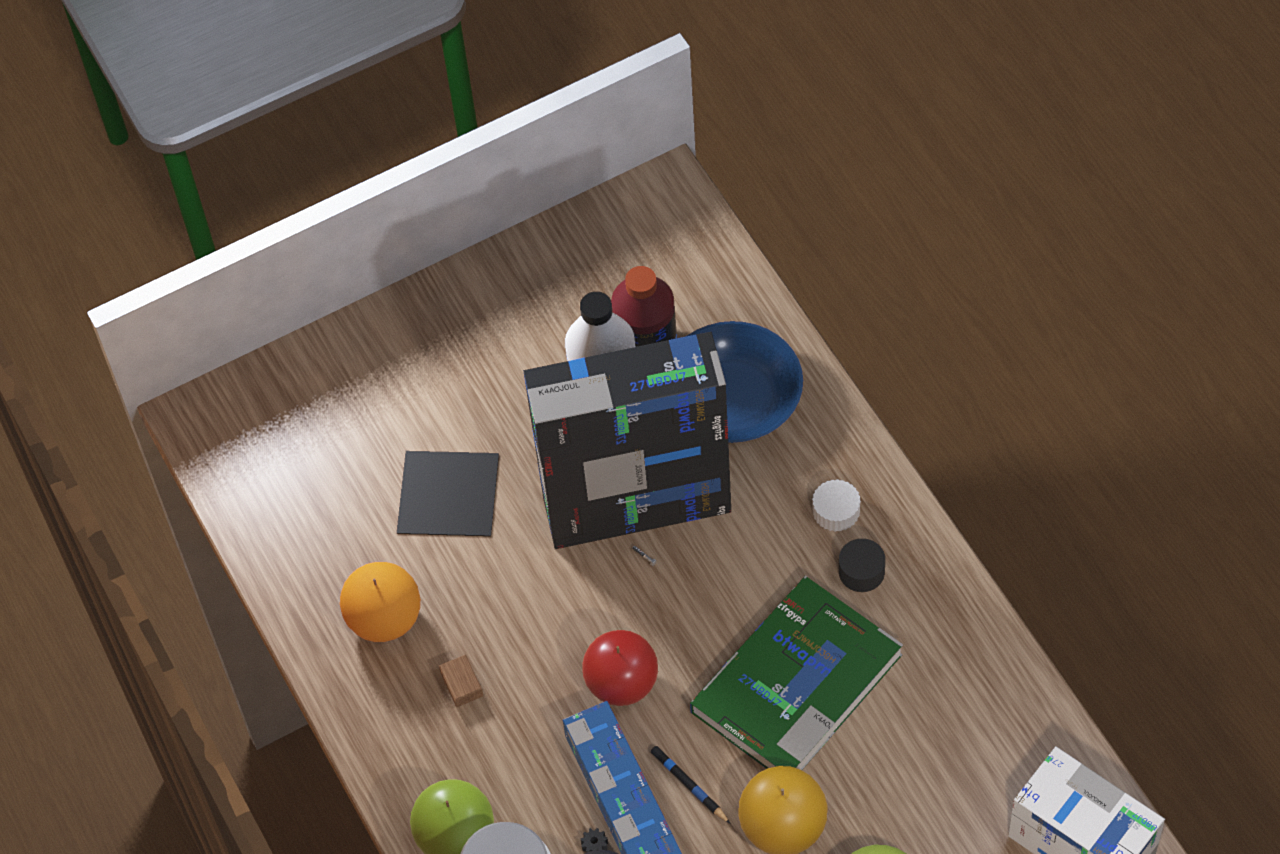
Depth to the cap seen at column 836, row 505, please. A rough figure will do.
2.9 m.
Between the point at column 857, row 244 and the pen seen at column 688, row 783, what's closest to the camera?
The pen seen at column 688, row 783.
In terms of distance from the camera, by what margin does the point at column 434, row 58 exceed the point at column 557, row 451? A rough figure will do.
1.5 m.
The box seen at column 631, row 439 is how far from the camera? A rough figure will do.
2.7 m.
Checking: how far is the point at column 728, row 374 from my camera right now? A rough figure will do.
3.0 m.
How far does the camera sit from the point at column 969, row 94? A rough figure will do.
4.2 m.
